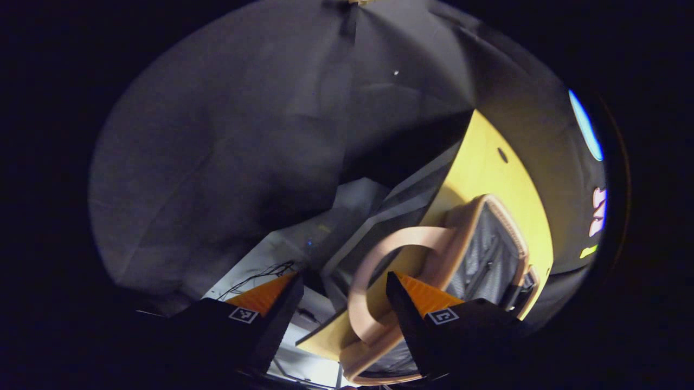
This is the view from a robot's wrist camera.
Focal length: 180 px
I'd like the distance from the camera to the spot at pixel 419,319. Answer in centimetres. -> 6.8 centimetres
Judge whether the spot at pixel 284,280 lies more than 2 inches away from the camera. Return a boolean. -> True
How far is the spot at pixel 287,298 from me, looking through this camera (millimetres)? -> 98 millimetres
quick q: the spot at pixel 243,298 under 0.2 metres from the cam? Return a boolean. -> True
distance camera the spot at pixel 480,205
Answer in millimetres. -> 155 millimetres
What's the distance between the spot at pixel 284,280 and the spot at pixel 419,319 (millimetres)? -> 107 millimetres
